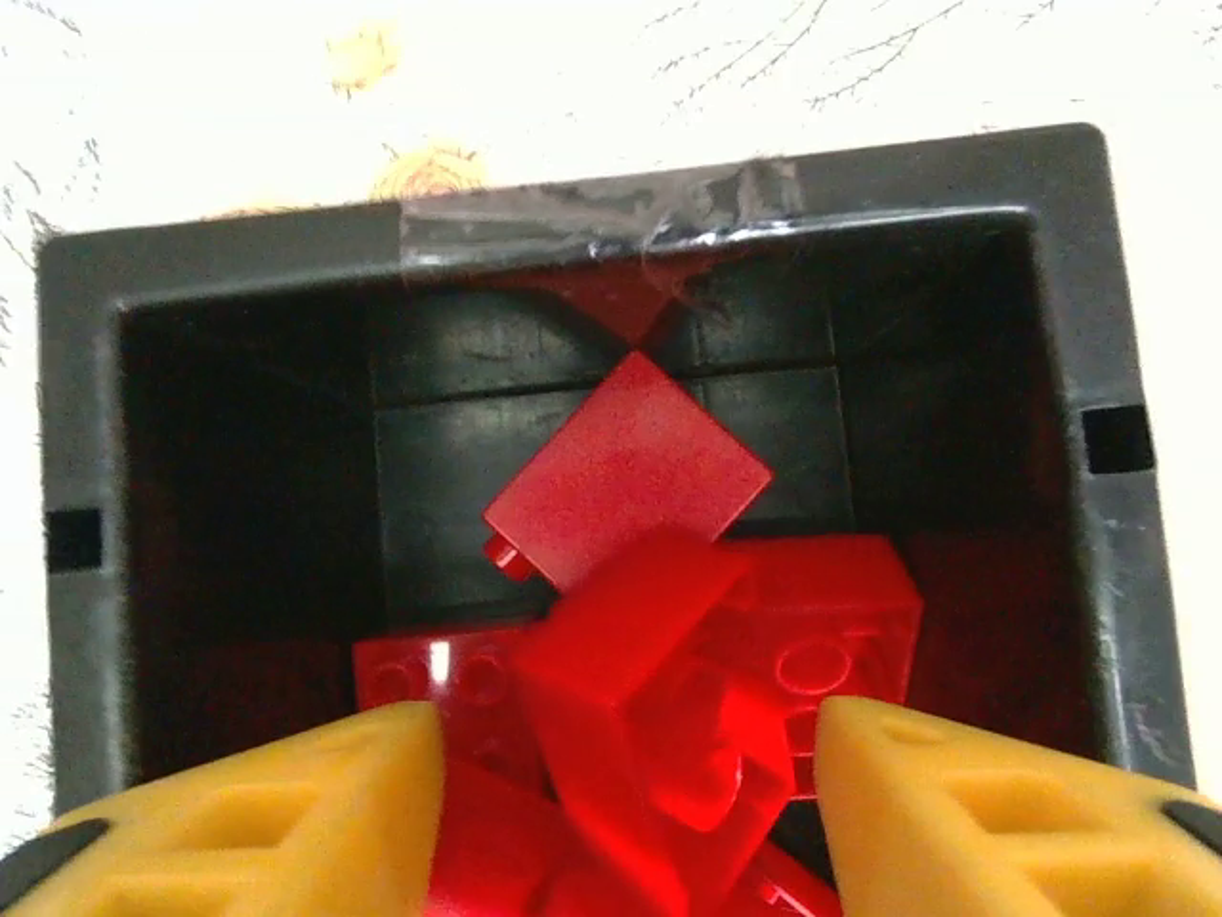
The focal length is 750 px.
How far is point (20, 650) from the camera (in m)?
0.159
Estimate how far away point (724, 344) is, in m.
0.129
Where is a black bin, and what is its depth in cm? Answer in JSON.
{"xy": [77, 384], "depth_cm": 8.0}
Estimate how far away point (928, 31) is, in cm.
16.0
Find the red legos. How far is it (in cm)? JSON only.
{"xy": [631, 478], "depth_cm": 12.1}
